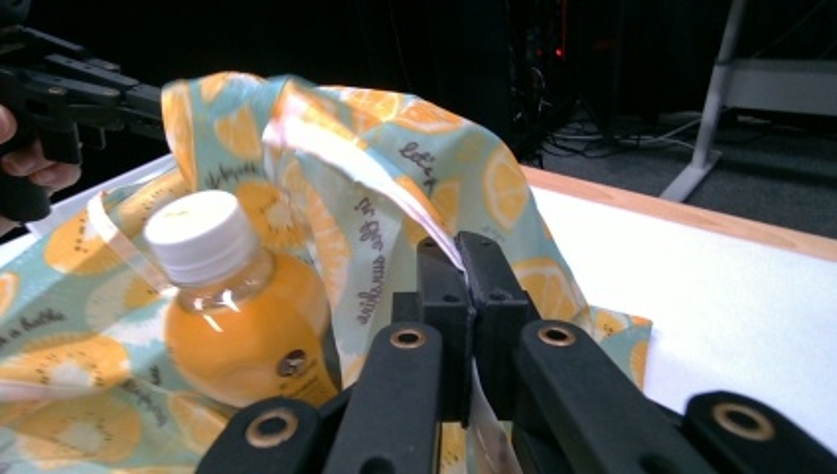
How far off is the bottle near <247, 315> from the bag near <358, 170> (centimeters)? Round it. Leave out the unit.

7

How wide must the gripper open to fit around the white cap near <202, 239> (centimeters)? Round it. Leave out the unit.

3

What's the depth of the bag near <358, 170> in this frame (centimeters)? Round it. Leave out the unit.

12

